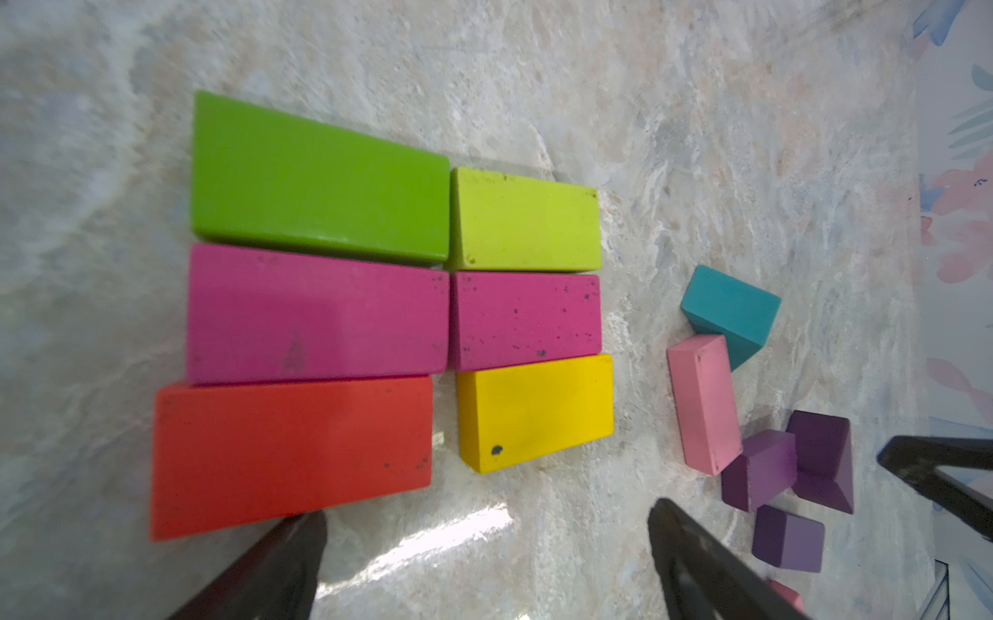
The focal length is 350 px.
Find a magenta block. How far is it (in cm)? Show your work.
Position in the image: (522, 317)
Edge pixels: (524, 273), (527, 362)
Apparent size = sqrt((527 - 524)^2 + (362 - 273)^2) = 89 px
Physical size: about 2.8 cm
Distance = focal length * physical size / apparent size = 350 * 2.8 / 89 = 11.0 cm
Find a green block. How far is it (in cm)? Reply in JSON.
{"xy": [298, 184], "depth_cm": 8.5}
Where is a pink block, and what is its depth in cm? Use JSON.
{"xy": [291, 317], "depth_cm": 8.4}
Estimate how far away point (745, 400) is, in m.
0.21
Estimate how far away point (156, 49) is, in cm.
8.3
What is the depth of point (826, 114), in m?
0.29
